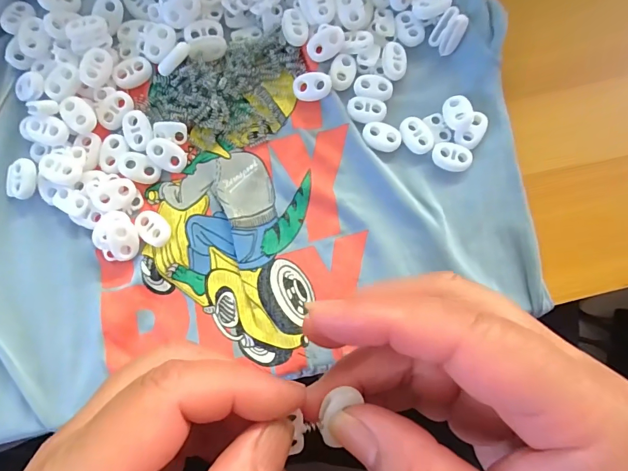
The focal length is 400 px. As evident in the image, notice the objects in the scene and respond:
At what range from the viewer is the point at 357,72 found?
0.788 feet

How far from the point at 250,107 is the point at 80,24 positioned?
103 millimetres

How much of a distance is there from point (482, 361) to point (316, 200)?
0.462ft

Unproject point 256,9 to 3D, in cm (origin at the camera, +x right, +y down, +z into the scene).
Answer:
(-3.4, -13.2, 23.3)

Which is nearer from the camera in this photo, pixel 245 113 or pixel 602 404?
pixel 602 404

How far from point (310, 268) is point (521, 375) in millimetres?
134

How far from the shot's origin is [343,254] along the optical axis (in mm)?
223

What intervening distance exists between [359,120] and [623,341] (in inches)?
16.54

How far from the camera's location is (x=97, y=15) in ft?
0.717

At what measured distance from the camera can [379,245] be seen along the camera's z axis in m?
0.225

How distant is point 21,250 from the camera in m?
0.209

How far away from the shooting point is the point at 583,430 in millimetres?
94

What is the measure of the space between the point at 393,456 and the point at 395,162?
0.160 meters

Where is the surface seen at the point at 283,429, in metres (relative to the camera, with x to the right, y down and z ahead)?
(-0.009, 0.059, 0.123)

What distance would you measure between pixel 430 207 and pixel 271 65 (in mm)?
123

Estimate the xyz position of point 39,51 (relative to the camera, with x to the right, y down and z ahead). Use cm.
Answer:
(-15.5, -10.4, 21.9)

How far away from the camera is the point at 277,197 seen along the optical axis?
0.226 metres

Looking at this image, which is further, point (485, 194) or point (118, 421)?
point (485, 194)

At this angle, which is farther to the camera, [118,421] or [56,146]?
[56,146]

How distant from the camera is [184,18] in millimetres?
226

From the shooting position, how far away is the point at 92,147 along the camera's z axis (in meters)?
0.215
